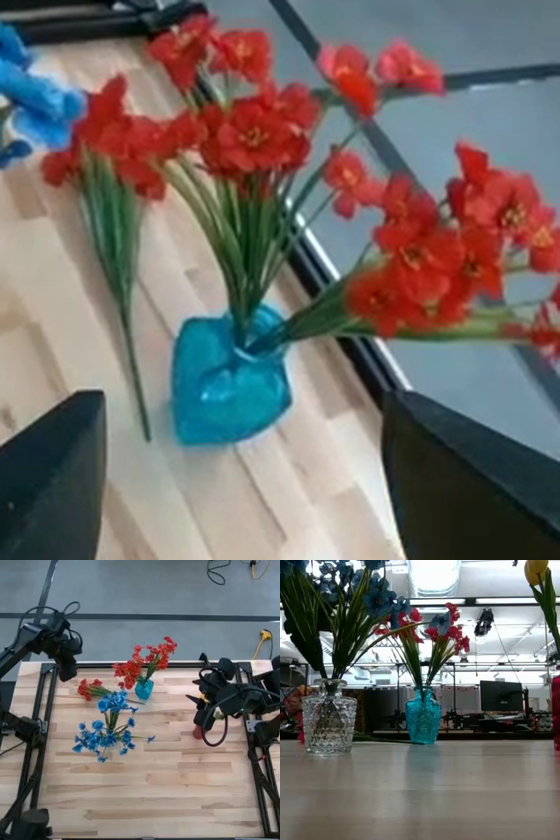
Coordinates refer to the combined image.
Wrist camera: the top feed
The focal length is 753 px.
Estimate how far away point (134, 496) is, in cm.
51.8
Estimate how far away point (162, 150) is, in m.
0.34
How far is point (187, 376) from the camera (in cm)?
50.0
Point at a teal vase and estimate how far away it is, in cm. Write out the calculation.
Location: (226, 383)
Edges: (172, 383), (284, 368)
Size in pixels = √((284 − 172)² + (383 − 368)²) = 113 px
Actual size ≈ 7.8 cm
Distance = focal length × actual size / size in pixels = 753 × 7.8 / 113 = 52.0 cm
